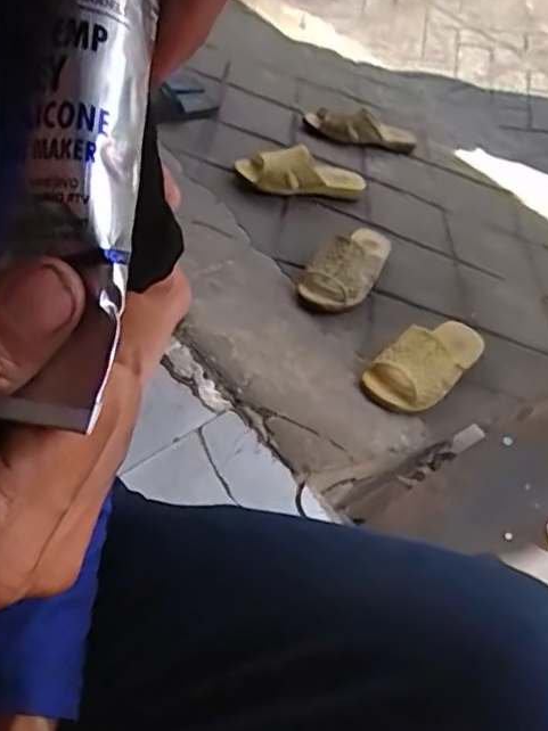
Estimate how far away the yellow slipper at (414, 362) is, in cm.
93.9
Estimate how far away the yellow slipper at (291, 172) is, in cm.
123.2
